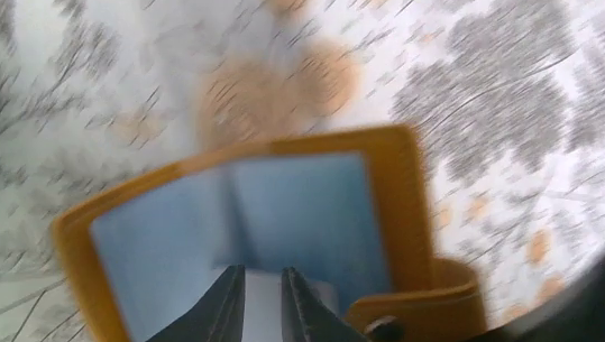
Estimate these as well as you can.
Camera distance of the open card holder at (163, 231) in mm? Answer: 156 millimetres
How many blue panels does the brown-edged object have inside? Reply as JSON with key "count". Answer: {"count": 2}
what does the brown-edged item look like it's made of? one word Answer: leather
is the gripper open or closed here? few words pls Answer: looks open
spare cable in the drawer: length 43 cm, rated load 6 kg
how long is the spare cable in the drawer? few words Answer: 43 cm
